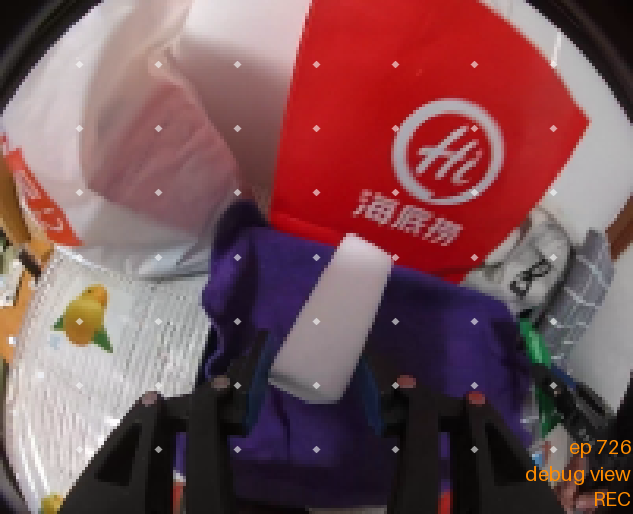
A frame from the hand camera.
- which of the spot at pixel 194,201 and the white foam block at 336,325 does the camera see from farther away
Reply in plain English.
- The spot at pixel 194,201 is more distant.
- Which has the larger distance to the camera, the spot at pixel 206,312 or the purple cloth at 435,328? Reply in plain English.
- The purple cloth at 435,328 is more distant.
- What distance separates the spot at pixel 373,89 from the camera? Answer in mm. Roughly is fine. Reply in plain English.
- Roughly 106mm from the viewpoint.
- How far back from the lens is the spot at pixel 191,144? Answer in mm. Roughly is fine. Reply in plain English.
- Looks like 126mm.
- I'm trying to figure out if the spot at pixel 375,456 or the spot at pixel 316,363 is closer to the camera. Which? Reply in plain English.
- Pretty sure it's the spot at pixel 316,363.
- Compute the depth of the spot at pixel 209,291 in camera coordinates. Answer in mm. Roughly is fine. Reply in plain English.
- 166mm or so.
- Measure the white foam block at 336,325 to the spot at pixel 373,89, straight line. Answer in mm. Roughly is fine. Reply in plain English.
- About 130mm apart.
